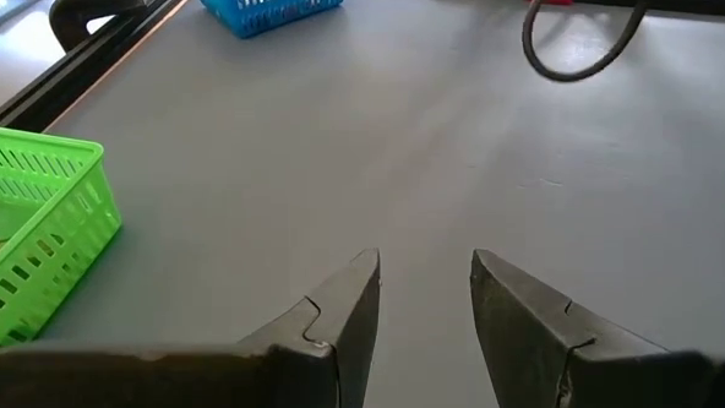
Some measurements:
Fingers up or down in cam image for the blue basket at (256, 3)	Up.
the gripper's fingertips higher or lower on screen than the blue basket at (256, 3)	Lower.
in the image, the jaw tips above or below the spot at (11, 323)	Above.
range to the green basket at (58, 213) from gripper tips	18.9cm.
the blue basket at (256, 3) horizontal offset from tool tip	13.8cm to the left.
